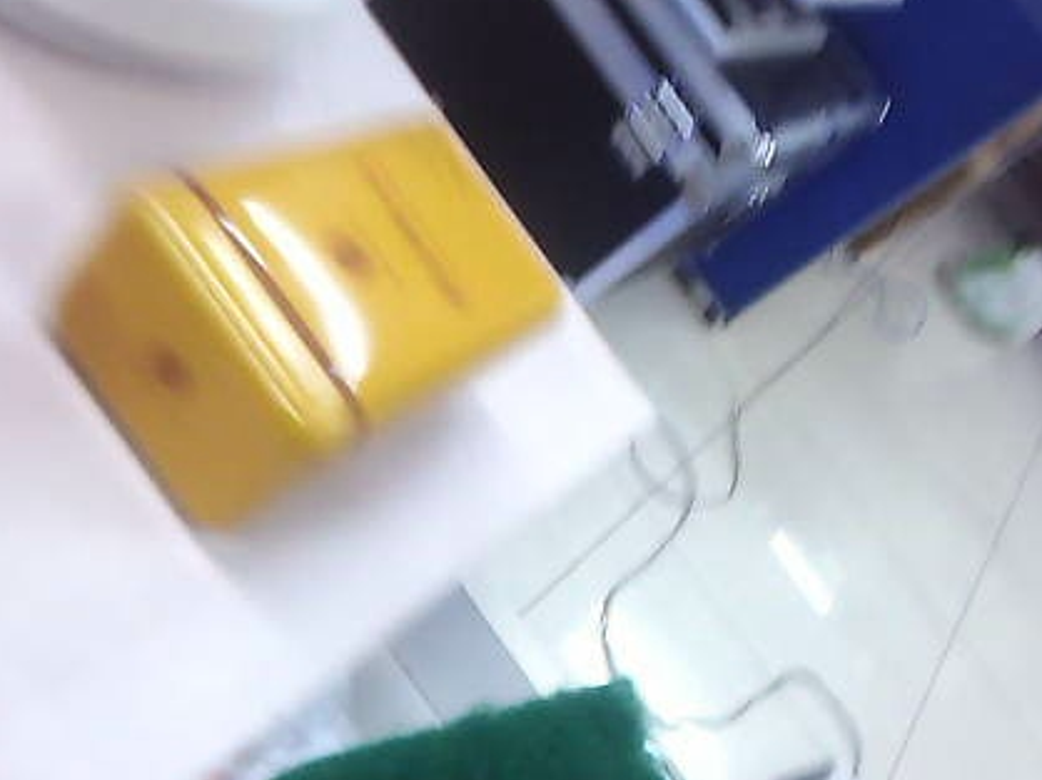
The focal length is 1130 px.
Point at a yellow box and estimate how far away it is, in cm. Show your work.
Location: (262, 307)
Edges: (214, 169), (382, 423)
Span in the image = sqrt((382 - 214)^2 + (423 - 169)^2) = 305 px
Real span: about 7.8 cm
Distance = focal length * real span / span in the image = 1130 * 7.8 / 305 = 28.9 cm
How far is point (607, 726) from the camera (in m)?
0.115
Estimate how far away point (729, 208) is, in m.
1.620
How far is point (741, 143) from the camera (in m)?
1.419
